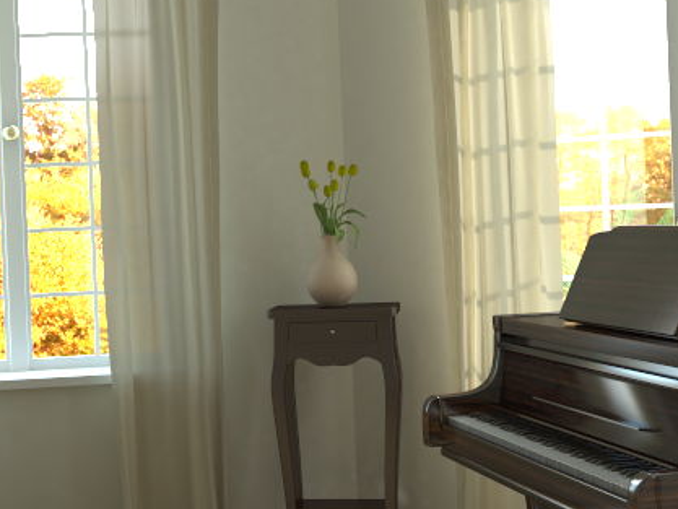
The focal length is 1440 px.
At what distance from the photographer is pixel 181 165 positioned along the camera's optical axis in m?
5.95

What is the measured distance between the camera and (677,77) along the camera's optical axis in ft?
18.3

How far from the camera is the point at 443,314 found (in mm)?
6136

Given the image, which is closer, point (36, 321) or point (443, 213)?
point (443, 213)

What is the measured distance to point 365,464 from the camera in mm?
6360

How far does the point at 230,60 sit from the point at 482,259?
1400 millimetres

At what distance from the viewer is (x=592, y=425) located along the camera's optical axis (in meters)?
4.01

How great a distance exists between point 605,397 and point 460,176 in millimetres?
2057

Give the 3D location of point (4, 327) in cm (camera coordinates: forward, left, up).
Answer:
(630, 148, -33)

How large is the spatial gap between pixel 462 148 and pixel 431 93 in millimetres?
386

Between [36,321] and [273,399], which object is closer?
[273,399]

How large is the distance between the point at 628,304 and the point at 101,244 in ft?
9.99

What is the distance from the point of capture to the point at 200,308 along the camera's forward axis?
5.99 meters

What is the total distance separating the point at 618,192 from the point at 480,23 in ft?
3.03

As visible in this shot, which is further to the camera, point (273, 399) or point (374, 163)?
point (374, 163)

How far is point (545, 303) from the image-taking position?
18.9 ft

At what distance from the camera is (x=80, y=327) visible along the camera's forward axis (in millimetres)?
6380

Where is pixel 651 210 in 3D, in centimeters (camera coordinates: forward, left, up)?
(600, -126, 18)

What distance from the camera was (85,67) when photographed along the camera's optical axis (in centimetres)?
636

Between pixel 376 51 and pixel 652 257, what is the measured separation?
8.35 ft

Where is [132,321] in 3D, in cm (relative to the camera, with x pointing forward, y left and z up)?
(605, 87, -28)
